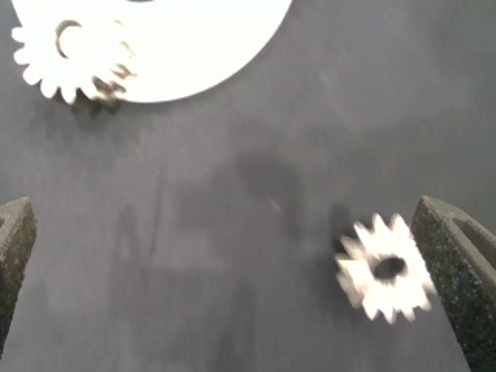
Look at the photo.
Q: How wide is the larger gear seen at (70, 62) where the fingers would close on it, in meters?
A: 0.039 m
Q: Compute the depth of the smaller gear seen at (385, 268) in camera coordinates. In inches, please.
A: 8.2 in
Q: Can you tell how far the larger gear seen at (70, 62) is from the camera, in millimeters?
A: 238 mm
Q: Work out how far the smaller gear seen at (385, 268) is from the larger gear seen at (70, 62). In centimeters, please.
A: 17.0 cm
